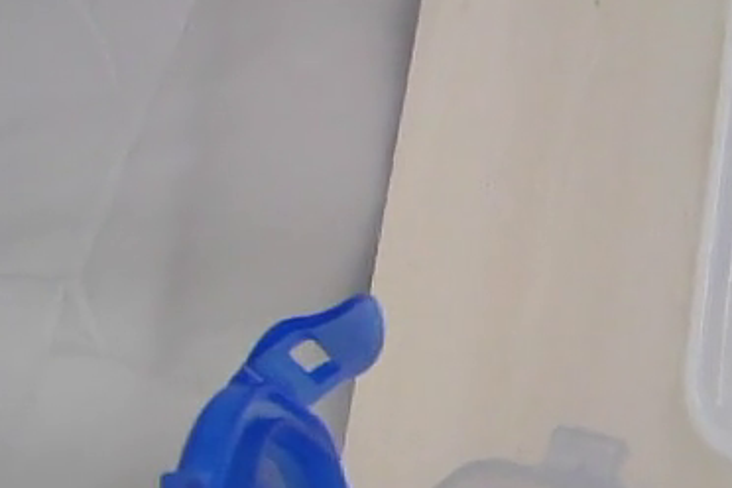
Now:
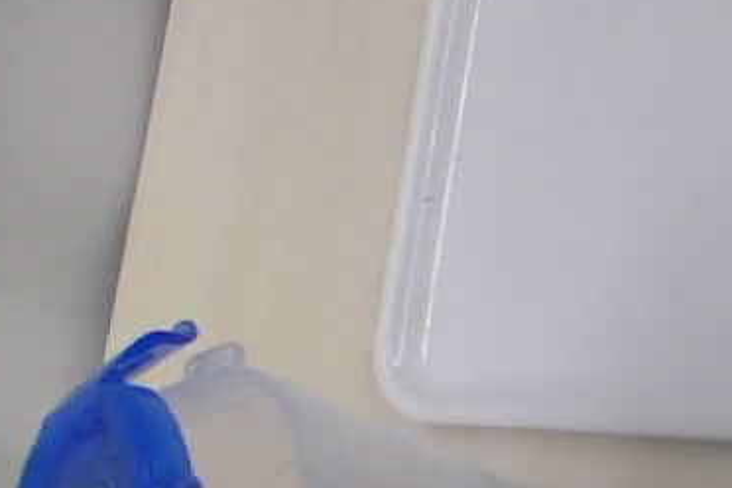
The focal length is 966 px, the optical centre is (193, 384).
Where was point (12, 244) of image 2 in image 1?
[259, 284]
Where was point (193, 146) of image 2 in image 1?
[445, 177]
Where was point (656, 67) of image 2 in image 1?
out of view
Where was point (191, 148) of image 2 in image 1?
[443, 179]
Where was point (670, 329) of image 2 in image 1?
out of view
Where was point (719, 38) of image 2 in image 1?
out of view
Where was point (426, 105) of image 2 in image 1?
out of view
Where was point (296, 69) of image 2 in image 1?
[565, 91]
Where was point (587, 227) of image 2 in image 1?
out of view
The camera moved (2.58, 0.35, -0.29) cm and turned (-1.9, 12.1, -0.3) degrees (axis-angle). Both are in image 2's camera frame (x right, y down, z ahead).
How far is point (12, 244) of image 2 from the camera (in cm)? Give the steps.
Same point in image 1: (259, 284)
Lens distortion: small
Without the rotation = (259, 284) rotated by (1.9, -12.1, 0.3) degrees = (54, 250)
Disparity in x = 54 - 12 = 42 px
Pixels from centre = 54 - 193 = -139 px
Depth = (focal length · move right - pixels from centre · move ahead) / disparity = (966 · 2.58 - (-139) · (-0.29)) / 42 = (2492.28 - 40.31) / 42 = 2451.97 / 42 = 58.4 cm
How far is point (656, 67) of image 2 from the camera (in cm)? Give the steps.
Same point in image 1: out of view, so can't triangulate
Depth ≈ 30.6 cm
